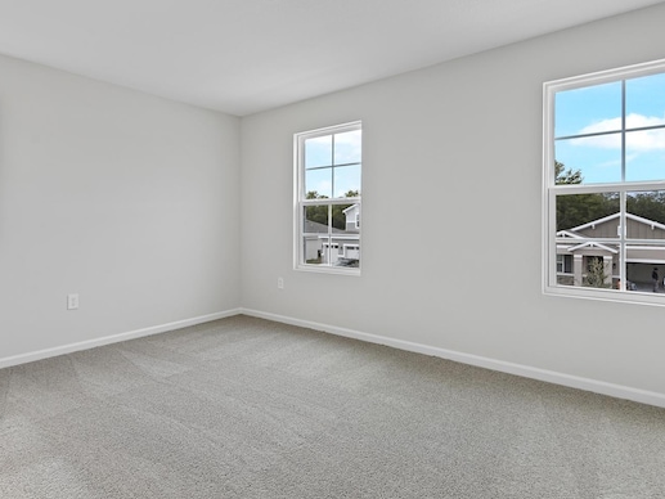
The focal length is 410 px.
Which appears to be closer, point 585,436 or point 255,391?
point 585,436

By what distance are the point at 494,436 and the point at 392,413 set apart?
0.57 m

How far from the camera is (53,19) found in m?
2.64

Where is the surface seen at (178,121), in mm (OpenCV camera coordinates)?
(-1684, -1395, 4419)

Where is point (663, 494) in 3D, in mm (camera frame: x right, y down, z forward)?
(1414, 1049, 1838)

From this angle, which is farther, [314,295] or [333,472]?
[314,295]

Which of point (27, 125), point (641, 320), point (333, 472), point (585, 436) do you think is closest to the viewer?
point (333, 472)

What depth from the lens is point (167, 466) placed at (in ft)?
6.40

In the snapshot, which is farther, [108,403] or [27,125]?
[27,125]

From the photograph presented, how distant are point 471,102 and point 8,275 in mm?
3958

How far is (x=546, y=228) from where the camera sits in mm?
3069

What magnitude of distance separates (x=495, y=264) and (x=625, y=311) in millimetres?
863

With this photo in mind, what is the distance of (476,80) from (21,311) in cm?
413

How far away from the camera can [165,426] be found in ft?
7.67

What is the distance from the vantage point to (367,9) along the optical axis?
2.62 meters

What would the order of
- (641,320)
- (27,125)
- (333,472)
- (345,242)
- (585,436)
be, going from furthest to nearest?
(345,242), (27,125), (641,320), (585,436), (333,472)

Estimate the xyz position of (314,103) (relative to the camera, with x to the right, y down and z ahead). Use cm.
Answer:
(-20, -157, 440)

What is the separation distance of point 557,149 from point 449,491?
244 centimetres

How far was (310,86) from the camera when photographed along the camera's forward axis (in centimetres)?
403

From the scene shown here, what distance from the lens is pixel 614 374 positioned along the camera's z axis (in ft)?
9.25

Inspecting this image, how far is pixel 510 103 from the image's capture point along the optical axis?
3.17m

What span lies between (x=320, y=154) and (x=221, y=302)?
7.00ft

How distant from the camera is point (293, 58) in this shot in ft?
10.9
